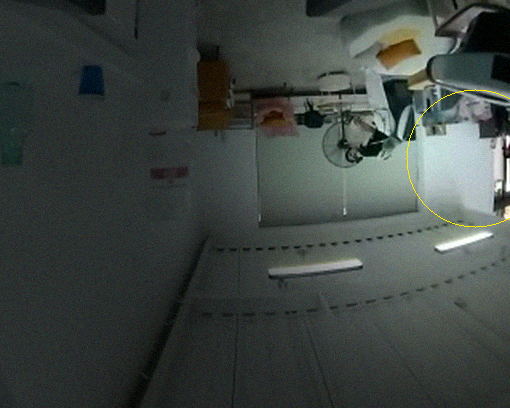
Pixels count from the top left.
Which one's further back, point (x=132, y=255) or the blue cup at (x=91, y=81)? point (x=132, y=255)
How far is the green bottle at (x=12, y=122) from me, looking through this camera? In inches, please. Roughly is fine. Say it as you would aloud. seventeen inches
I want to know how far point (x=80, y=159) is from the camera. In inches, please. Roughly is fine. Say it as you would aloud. thirty-nine inches
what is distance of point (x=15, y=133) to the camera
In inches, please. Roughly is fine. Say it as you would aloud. eighteen inches
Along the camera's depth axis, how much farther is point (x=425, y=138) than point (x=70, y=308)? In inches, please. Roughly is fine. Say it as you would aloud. one hundred forty-six inches
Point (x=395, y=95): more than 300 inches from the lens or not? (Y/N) N
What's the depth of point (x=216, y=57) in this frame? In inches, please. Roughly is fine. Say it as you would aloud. seventy-seven inches
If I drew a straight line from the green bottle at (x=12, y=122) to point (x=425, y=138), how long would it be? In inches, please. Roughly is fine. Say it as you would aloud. two hundred forty-three inches
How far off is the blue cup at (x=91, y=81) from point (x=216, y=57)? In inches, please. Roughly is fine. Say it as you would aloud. seventy-five inches
